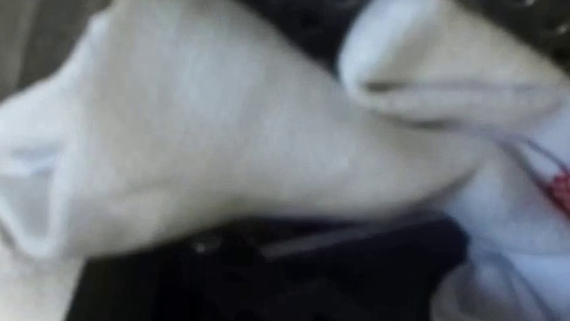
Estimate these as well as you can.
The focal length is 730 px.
quick q: the spot at pixel (x=138, y=314) under 13 cm from the cam? (yes/no)
=> yes
Depth-wise, the spot at pixel (x=510, y=258) or the spot at pixel (x=268, y=296): which comes first?
=> the spot at pixel (x=268, y=296)
Range to the spot at pixel (x=300, y=293)?
=> 9.9 cm
Need depth of the spot at pixel (x=114, y=275) from the camera.
=> 11.2 cm
